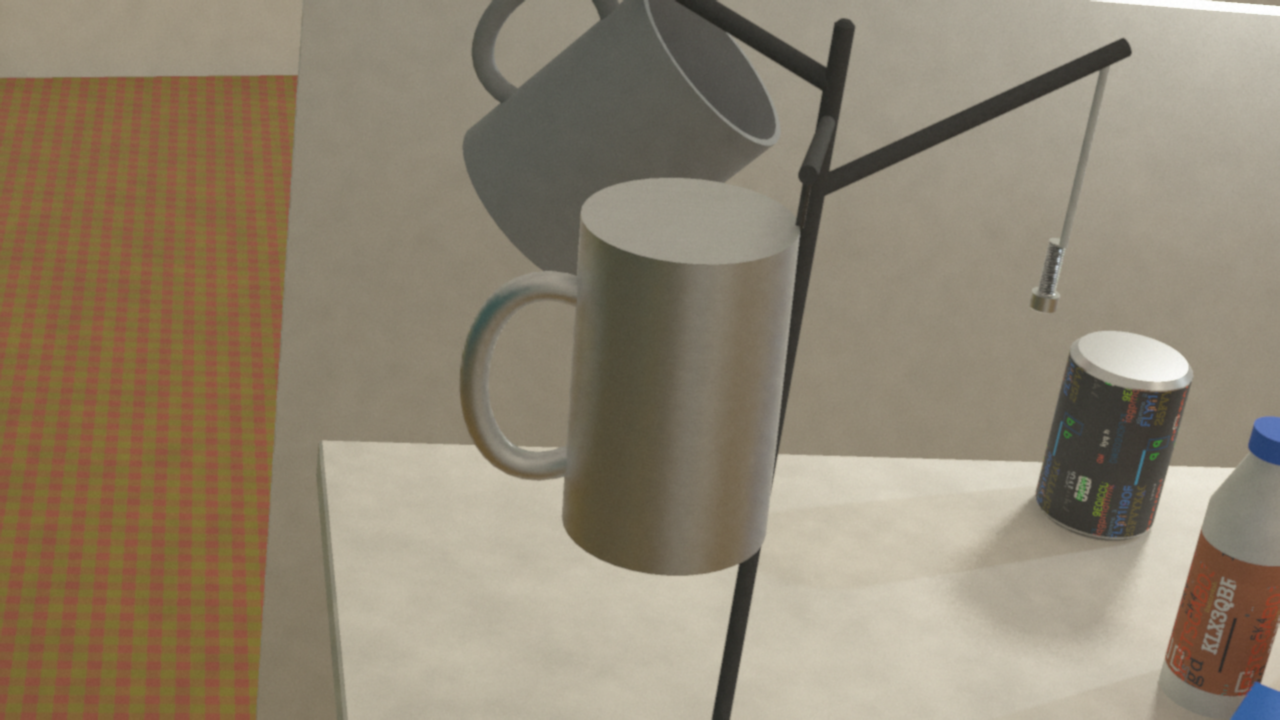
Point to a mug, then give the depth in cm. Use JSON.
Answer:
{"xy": [659, 373], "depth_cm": 69.4}

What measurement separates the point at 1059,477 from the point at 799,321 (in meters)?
0.47

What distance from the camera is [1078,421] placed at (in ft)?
4.33

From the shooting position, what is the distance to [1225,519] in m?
1.15

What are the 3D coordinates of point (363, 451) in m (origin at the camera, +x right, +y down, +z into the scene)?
(-0.165, 0.055, 1.325)

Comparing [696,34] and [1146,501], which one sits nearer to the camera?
[696,34]

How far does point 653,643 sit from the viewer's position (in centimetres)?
118.2

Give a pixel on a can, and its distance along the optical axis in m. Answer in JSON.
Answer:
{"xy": [1113, 435], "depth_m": 1.311}

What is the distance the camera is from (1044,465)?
1.36 metres

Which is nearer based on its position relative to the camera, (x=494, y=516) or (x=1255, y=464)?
(x=1255, y=464)

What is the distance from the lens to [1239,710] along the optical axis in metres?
1.06

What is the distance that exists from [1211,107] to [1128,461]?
42.5 cm

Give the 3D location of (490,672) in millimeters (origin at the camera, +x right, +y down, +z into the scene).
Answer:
(-77, 161, 1138)

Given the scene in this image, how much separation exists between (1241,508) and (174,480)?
180.5 cm

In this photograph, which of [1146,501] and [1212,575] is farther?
[1146,501]

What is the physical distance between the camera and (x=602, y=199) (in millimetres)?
717

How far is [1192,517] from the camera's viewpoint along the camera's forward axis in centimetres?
138.8

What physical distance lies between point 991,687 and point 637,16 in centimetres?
45.5

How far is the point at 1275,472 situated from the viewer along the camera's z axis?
1136 mm
